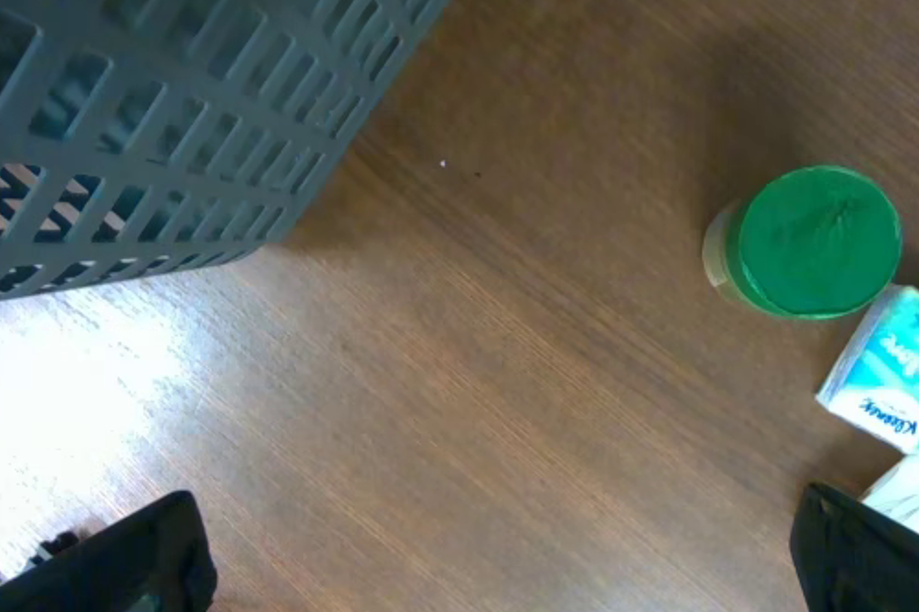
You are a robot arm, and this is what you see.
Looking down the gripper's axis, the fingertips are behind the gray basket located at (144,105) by 12.5 centimetres.
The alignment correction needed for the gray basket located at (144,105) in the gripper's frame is 11.3 centimetres to the left and 4.8 centimetres up.
